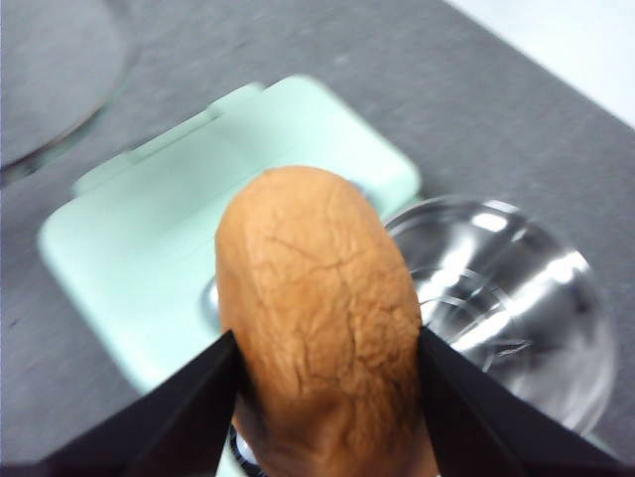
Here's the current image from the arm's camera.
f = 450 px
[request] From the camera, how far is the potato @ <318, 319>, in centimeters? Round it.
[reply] ~10cm.
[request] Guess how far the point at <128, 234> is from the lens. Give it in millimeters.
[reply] ~318mm.
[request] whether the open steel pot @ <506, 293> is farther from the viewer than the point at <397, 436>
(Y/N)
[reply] Y.
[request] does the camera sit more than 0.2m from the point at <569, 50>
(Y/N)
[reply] Y.
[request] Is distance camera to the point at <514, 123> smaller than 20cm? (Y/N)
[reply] N.
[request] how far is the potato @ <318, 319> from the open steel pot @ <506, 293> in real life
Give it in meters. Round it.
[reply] ~0.24m.
